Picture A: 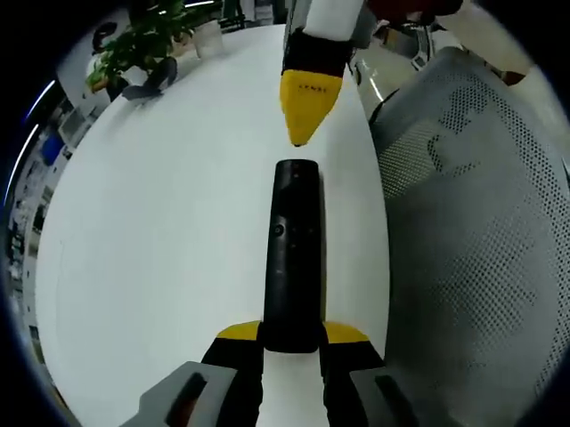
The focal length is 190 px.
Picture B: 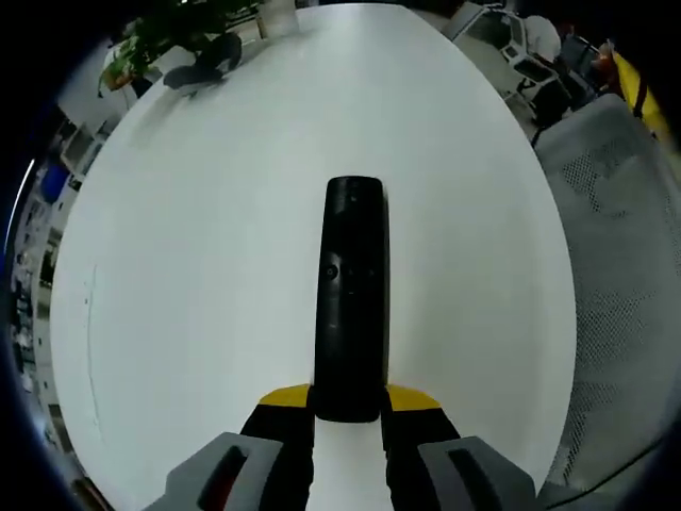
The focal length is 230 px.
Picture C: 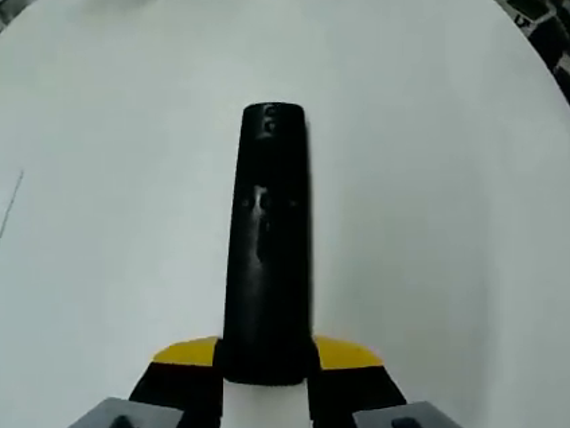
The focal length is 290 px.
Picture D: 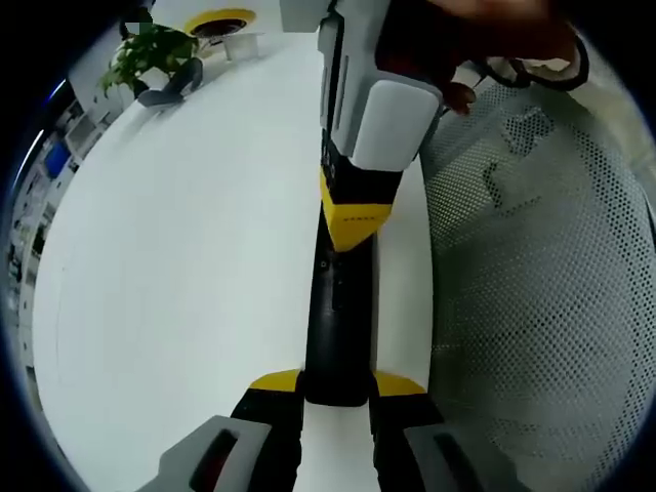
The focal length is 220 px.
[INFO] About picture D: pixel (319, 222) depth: 156 mm
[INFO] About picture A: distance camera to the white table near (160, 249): 149 mm
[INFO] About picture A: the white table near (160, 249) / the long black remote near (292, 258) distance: 131 mm
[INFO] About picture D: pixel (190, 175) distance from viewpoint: 183 mm
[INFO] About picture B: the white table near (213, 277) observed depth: 146 mm
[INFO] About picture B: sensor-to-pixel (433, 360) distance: 126 mm
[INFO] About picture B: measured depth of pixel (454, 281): 137 mm
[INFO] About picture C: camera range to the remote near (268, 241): 125 mm
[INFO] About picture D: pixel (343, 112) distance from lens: 53 mm
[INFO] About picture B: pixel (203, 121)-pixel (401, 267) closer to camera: pixel (401, 267)
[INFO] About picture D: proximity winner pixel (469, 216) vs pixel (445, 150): pixel (469, 216)
